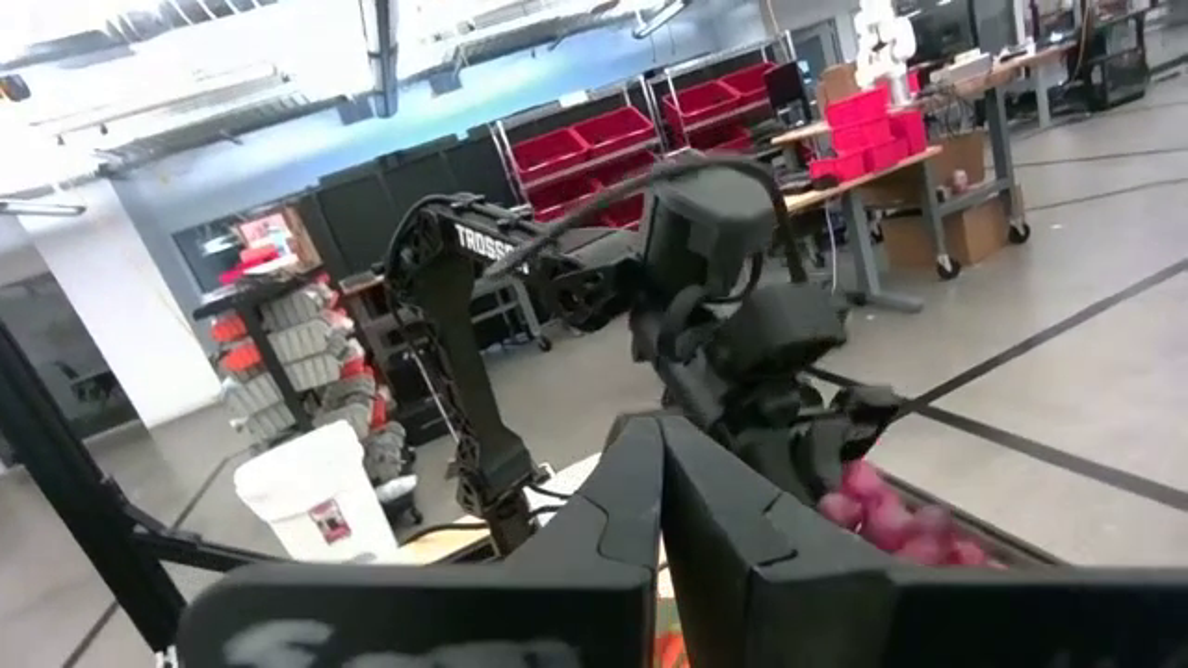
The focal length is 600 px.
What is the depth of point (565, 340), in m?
4.681
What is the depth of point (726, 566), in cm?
6.6
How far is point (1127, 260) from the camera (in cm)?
275.7
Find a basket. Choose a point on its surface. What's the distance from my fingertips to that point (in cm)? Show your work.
Where the fingertips would meet: at (654, 439), depth ~ 10.9 cm
Basket: at (620, 128), depth ~ 459.5 cm
Forward = object depth - fingertip depth = 459.5 - 10.9 = 448.6 cm
Right of the fingertips ~ 17.9 cm
Down from the fingertips ~ -161.9 cm
Distance = sqrt(forward**2 + right**2 + down**2) = sqrt(448.6**2 + 17.9**2 + (-161.9)**2) = 477.3 cm
